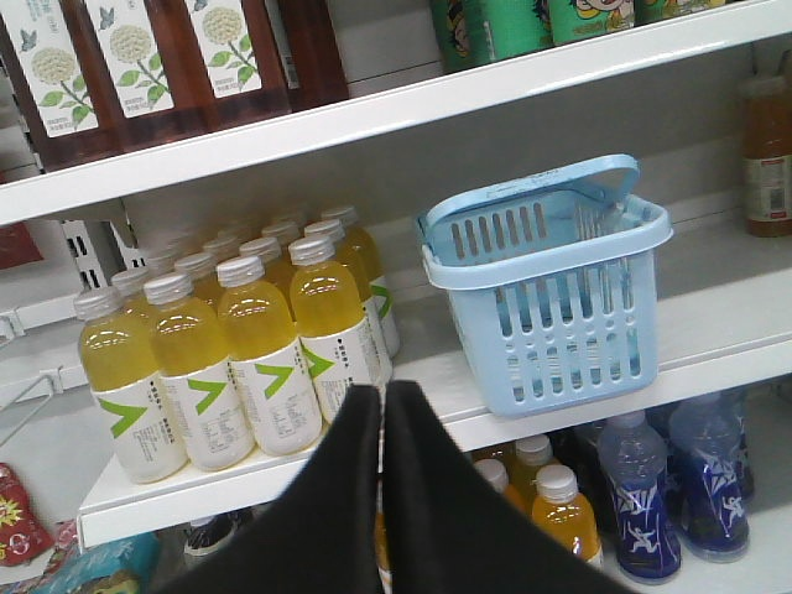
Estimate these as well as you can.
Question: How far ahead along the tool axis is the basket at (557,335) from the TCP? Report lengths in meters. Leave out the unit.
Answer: 0.345

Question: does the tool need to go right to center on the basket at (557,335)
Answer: yes

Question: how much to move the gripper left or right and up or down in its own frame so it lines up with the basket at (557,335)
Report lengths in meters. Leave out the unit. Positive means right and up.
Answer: 0.150, -0.160

